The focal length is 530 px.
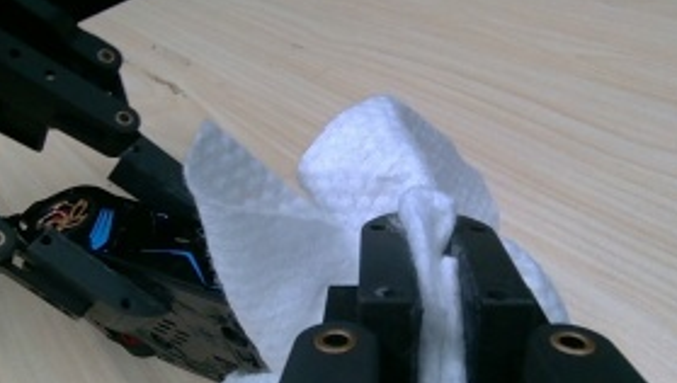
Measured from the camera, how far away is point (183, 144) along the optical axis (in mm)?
309

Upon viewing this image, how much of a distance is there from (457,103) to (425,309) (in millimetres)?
215

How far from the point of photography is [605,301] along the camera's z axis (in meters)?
0.179

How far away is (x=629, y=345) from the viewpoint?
165 mm

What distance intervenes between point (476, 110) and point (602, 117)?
0.203 ft

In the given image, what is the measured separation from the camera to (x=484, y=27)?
13.40 inches

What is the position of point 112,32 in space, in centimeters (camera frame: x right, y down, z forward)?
(-18.8, -13.2, 45.9)

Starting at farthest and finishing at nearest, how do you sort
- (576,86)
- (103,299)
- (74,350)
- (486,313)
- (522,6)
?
(522,6) > (576,86) > (74,350) > (103,299) > (486,313)

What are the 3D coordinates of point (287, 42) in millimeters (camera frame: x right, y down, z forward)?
(-35, -105, 381)

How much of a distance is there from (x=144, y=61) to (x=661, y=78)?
340 mm

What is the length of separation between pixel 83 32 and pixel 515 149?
184 mm

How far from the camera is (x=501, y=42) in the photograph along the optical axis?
1.059 feet

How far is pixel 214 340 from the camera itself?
16.3 centimetres

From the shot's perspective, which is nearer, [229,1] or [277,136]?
[277,136]

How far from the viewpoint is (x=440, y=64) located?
1.043 feet

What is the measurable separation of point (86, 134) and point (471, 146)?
167 mm

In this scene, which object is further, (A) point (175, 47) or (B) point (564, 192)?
(A) point (175, 47)

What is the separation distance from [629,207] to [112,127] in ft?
0.639

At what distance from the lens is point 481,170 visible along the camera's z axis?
0.242 meters

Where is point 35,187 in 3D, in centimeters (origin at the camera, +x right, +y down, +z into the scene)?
(-17.0, -0.2, 30.6)

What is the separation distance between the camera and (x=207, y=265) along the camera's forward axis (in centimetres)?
16.0

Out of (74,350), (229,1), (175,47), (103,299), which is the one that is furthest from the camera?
(229,1)
